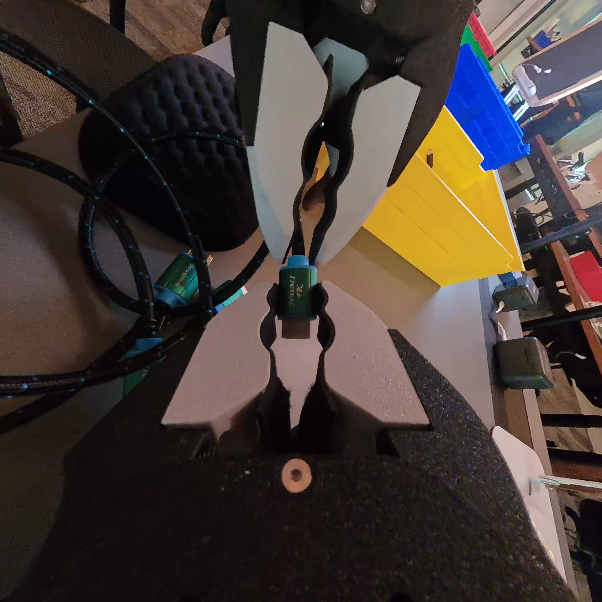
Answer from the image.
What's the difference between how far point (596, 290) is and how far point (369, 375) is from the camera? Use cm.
About 158.8 centimetres

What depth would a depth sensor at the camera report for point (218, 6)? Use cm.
About 67.9 centimetres

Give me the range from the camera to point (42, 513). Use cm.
About 10.8 centimetres

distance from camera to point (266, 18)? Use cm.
About 9.1 centimetres

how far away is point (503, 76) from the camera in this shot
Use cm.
About 402.1 centimetres

